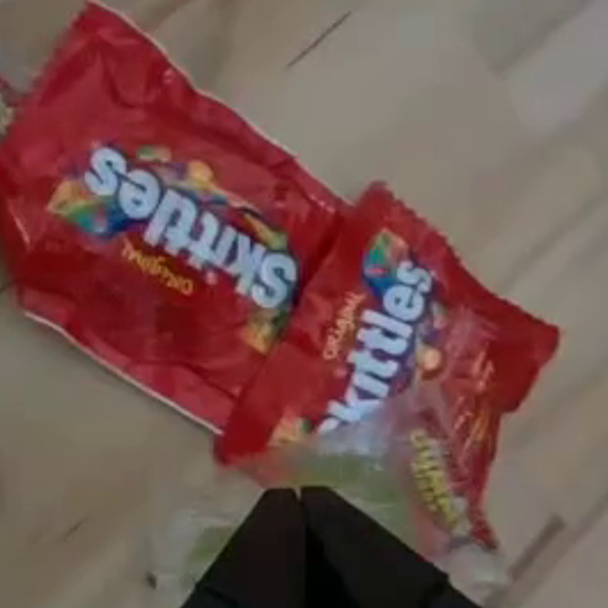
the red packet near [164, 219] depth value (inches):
7
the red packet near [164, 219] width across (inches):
3
